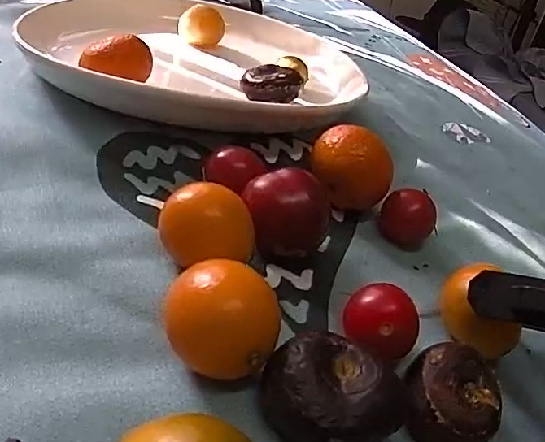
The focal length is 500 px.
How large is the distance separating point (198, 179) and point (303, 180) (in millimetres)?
67

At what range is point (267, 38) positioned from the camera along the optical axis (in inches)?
17.59

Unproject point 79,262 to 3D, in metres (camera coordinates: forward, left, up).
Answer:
(0.182, 0.074, -0.015)

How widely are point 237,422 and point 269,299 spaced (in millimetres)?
40

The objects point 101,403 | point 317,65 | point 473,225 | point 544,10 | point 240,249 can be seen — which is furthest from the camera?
point 544,10

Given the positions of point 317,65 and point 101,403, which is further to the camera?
point 317,65

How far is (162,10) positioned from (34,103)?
0.671 feet

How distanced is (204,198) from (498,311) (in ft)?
0.407

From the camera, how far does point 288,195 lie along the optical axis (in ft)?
0.678

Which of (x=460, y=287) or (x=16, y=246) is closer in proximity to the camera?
(x=16, y=246)

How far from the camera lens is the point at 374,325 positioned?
0.172m

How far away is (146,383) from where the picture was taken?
14.9 centimetres

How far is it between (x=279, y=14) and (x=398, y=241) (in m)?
0.450

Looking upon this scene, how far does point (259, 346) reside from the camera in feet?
0.489

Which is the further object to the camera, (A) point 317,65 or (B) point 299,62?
(A) point 317,65

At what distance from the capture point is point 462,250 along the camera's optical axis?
276mm

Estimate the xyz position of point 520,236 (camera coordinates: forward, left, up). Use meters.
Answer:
(0.310, -0.168, -0.003)

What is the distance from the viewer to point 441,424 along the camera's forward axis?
154 millimetres

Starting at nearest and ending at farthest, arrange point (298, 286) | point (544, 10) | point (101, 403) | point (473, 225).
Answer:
point (101, 403) < point (298, 286) < point (473, 225) < point (544, 10)

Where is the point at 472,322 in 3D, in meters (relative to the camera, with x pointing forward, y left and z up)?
(0.198, -0.086, -0.039)

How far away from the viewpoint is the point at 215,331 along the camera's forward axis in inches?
5.63

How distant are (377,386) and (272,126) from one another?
16.8cm

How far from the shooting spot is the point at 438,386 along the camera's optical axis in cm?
16.1
